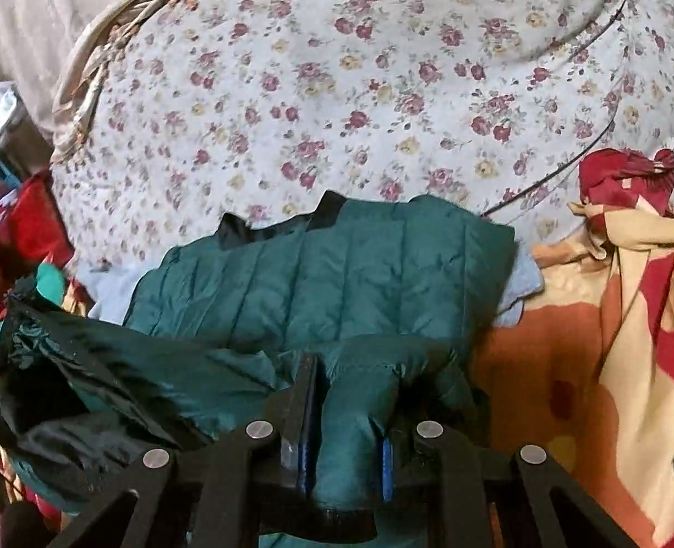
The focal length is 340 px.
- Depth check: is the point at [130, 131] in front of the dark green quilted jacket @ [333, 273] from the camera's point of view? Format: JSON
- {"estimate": false}
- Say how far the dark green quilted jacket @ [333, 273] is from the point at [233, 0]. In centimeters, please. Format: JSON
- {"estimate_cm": 45.8}
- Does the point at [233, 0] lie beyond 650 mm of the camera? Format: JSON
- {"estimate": false}
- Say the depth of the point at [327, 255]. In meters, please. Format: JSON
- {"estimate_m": 0.313}
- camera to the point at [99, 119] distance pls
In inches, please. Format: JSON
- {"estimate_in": 21.7}
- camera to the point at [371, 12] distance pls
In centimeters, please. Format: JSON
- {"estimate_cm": 34.4}
